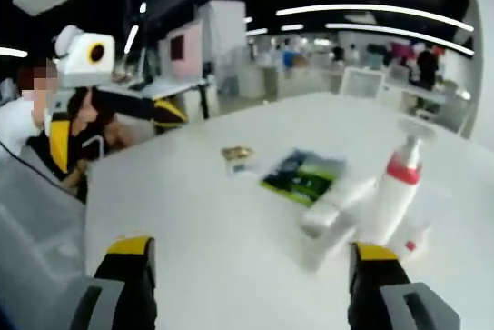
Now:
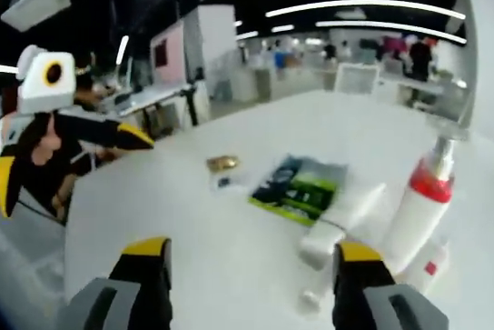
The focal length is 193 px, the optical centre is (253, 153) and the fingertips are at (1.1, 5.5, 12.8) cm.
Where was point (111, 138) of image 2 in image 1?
[148, 113]
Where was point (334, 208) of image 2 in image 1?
[331, 192]
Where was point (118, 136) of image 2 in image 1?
[155, 112]
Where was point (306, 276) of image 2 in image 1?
[306, 245]
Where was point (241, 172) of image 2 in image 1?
[253, 161]
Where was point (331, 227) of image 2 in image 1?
[328, 207]
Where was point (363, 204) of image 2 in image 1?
[356, 191]
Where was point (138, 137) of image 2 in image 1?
[174, 114]
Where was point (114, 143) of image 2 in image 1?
[151, 117]
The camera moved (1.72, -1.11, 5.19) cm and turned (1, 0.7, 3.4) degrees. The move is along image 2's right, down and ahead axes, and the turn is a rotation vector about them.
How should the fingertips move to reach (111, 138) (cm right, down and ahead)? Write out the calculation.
Match in image 1: (148, 113)
Lens distortion: too large to triangulate
Depth ≈ 17.1 cm
Right of the camera ≈ -15.7 cm
Down from the camera ≈ -1.7 cm
From the fingertips = (right, down, depth) − fingertips = (-15.7, -1.7, 17.1) − (1.1, 5.5, 12.8) = (-16.8, -7.2, 4.3) cm
Between the fingers? no
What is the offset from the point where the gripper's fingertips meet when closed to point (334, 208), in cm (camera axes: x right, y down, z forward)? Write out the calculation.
Match in image 1: (331, 192)
Lens distortion: too large to triangulate
Depth ≈ 22.2 cm
Right of the camera ≈ 10.3 cm
Down from the camera ≈ 6.9 cm
From the fingertips = (right, down, depth) − fingertips = (10.3, 6.9, 22.2) − (1.1, 5.5, 12.8) = (9.2, 1.4, 9.4) cm
Between the fingers? no
